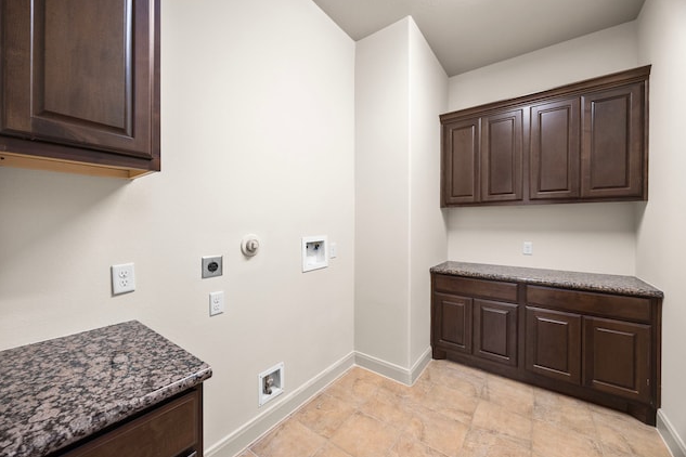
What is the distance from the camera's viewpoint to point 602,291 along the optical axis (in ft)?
6.65

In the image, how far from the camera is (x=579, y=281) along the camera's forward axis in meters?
2.18

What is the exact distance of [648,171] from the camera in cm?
204

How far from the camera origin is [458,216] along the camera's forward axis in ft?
10.2

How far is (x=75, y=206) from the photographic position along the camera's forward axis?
110 centimetres

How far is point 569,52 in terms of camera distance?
2.56 m

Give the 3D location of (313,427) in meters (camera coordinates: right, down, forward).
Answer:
(-0.19, 1.29, 1.85)

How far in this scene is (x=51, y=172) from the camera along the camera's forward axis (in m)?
1.05

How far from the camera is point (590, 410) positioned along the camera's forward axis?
2.01 m

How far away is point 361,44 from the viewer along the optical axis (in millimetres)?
2558

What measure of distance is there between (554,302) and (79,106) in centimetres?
293

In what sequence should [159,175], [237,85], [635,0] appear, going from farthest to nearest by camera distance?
1. [635,0]
2. [237,85]
3. [159,175]

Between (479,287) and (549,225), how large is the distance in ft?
3.07

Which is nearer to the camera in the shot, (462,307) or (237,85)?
(237,85)

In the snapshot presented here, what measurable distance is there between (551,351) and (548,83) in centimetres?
237

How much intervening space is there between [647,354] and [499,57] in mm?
2738

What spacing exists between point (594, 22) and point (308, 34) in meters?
2.33

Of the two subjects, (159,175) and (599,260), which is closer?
(159,175)

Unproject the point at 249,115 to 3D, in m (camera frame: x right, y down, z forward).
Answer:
(-0.56, -0.68, 1.69)

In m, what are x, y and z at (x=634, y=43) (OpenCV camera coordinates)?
(2.38, -1.51, 2.32)

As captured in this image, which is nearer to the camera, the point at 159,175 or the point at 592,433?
the point at 159,175

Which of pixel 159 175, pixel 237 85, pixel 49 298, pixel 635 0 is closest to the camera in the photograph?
pixel 49 298

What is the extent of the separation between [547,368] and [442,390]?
83 cm
